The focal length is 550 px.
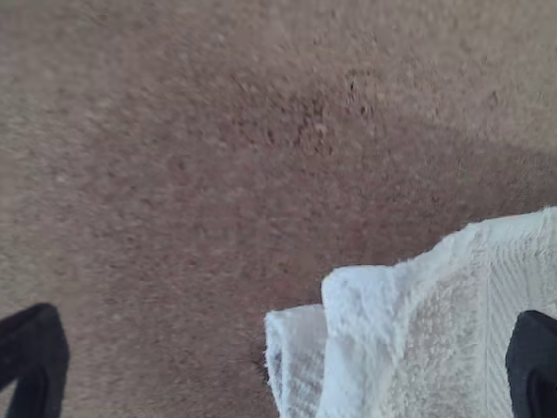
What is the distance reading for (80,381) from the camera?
143mm

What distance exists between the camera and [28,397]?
84 millimetres

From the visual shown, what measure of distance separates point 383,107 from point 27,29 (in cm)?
10.0

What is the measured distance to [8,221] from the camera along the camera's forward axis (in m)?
0.130

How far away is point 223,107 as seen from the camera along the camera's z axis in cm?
13.6

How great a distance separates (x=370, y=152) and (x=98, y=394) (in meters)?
0.106

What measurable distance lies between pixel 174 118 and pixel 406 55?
6.6 centimetres

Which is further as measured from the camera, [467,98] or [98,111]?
[467,98]

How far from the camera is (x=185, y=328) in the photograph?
0.480 feet

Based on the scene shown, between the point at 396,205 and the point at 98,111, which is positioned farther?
the point at 396,205

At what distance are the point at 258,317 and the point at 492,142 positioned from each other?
8.8 cm

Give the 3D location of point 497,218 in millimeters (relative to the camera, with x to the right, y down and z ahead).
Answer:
(65, 3, 152)

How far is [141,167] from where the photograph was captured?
135mm

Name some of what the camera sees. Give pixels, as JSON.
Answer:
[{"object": "towel", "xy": [444, 350]}]

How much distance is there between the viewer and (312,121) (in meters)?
0.142

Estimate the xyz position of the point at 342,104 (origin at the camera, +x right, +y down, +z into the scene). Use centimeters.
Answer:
(1.7, -2.8, 14.3)

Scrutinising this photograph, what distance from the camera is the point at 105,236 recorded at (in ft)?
0.448
